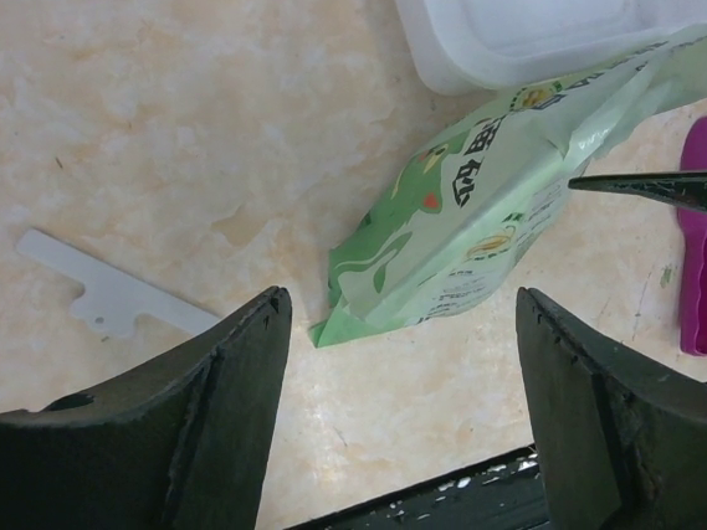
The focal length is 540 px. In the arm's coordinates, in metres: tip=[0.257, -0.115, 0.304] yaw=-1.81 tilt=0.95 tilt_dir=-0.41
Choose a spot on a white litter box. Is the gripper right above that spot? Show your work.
White litter box: pixel (501, 34)
Spot straight below the gripper: (337, 282)
Gap right in the picture ~ 0.153 m
Gap up in the picture ~ 0.212 m
Picture right, in the arm's axes = (cos(yaw), sin(yaw)) = (cos(-1.81), sin(-1.81)) = (-0.237, -0.972)
Picture up, in the arm's axes = (-sin(yaw), cos(yaw)) = (0.972, -0.237)
Move = gap right * picture right + gap up * picture up = 0.153 * (-0.237, -0.972) + 0.212 * (0.972, -0.237) = (0.170, -0.199) m
Target = tip + move = (0.257, -0.115) + (0.170, -0.199) = (0.427, -0.314) m
Length of the move = sqrt(0.170**2 + (-0.199)**2) = 0.262 m
Lined up (within 0.02 m)? 0.262 >= 0.02, so no
